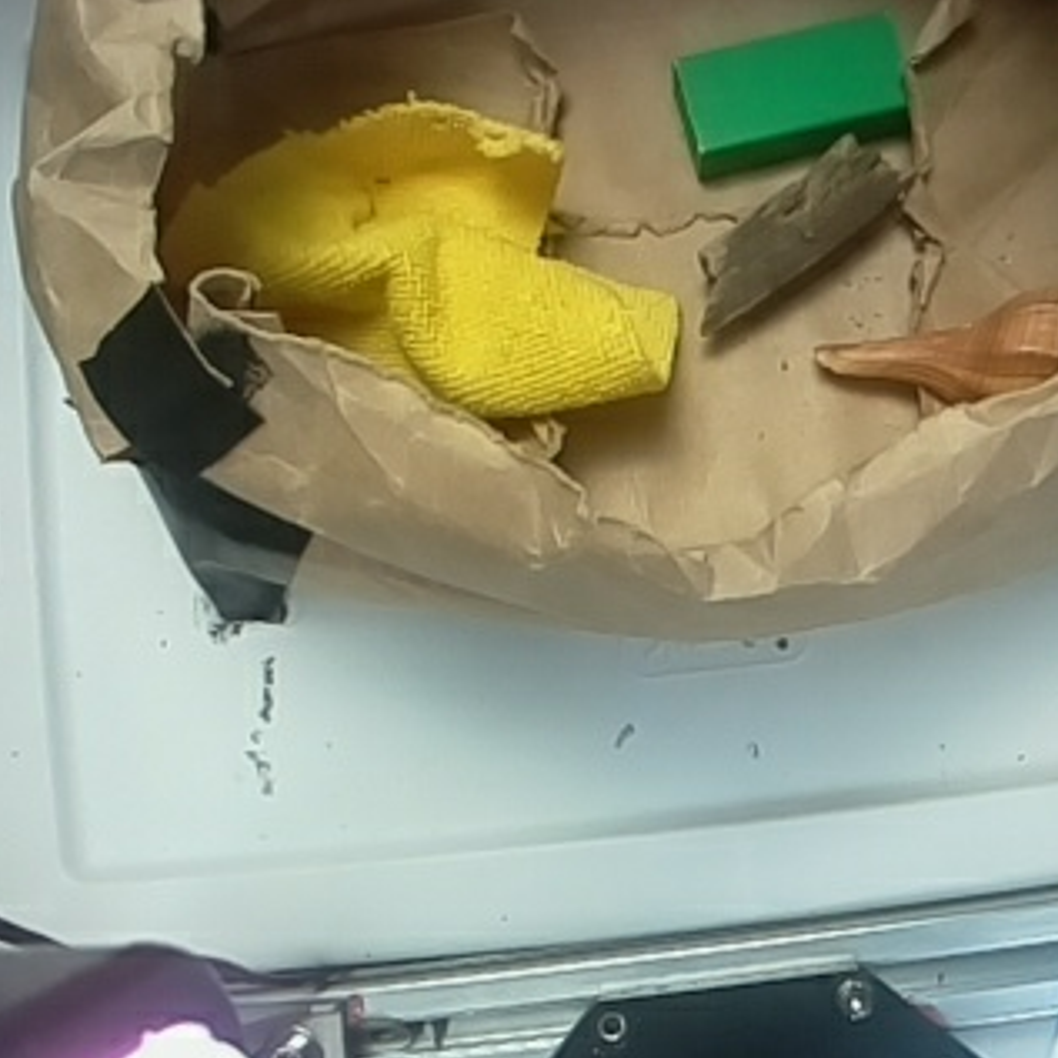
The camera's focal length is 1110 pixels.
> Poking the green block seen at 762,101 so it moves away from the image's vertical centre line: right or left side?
left
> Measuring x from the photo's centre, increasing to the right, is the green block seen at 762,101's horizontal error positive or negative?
positive
